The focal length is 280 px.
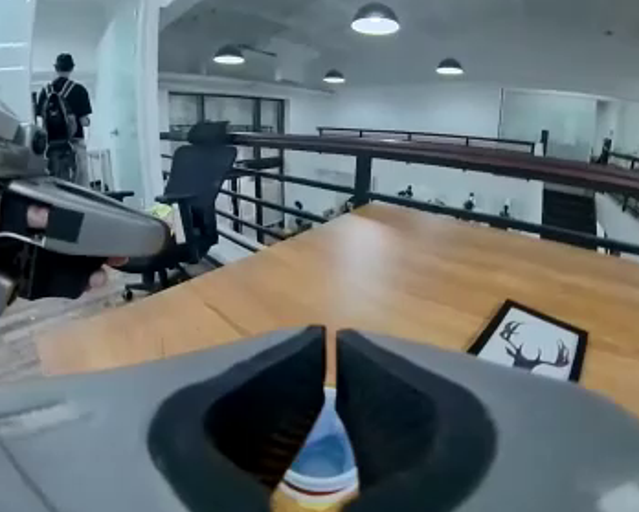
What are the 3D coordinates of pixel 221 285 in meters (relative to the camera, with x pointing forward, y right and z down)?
(0.516, -0.183, 0.059)

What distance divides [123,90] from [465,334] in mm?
3261

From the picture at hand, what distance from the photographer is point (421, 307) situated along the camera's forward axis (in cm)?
46.9

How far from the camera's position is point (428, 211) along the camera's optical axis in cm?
98.7

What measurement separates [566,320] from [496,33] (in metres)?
6.022

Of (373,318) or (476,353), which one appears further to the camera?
(373,318)

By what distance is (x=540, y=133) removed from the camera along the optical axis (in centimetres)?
422.8

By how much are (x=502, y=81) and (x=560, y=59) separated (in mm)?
1236

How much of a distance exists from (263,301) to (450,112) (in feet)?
20.401

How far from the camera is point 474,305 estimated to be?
1.522 ft

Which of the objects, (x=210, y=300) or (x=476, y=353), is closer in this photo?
(x=476, y=353)

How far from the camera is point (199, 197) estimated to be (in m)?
1.536

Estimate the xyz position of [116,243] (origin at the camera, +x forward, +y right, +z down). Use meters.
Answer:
(0.152, -0.125, -0.003)

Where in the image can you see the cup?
(325,463)

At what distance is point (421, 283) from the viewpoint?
20.99 inches

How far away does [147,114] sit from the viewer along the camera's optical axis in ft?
6.663

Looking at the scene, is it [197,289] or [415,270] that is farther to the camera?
[415,270]

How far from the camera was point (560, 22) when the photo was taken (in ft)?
8.977
